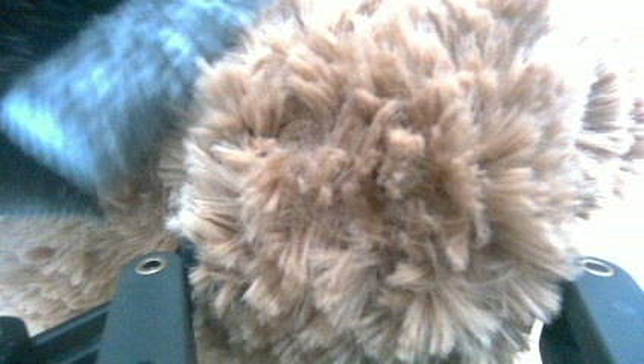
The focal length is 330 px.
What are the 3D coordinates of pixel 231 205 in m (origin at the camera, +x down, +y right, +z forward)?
(0.005, -0.019, 0.069)

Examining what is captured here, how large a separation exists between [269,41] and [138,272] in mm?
57

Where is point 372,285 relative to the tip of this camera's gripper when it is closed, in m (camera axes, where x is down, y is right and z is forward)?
(0.012, 0.001, -0.047)

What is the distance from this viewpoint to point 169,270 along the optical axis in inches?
2.78

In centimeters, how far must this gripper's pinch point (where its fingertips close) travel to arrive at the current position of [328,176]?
4.9

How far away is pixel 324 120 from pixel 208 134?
2.5 cm

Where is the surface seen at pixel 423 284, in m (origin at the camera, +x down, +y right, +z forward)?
(0.020, 0.020, 0.064)

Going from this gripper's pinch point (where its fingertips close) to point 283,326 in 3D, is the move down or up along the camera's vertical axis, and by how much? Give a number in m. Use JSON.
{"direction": "down", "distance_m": 0.021}

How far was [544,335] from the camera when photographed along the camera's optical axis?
7.0 cm

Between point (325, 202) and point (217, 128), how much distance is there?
2.8 cm

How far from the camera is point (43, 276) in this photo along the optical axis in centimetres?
10.1

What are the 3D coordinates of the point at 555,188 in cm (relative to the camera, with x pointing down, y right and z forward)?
(0.1, 4.5, 6.3)

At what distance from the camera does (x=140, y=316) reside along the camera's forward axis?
0.060 meters

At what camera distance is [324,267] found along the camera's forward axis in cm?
6.5

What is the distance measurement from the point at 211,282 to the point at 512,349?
0.063m

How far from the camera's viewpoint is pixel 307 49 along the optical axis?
0.068 meters

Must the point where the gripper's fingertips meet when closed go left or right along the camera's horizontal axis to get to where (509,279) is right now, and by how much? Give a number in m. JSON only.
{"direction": "right", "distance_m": 0.028}

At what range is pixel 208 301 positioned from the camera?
2.83 inches

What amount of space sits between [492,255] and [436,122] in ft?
0.094

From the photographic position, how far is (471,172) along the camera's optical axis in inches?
2.43

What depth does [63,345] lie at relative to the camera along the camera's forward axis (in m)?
0.073
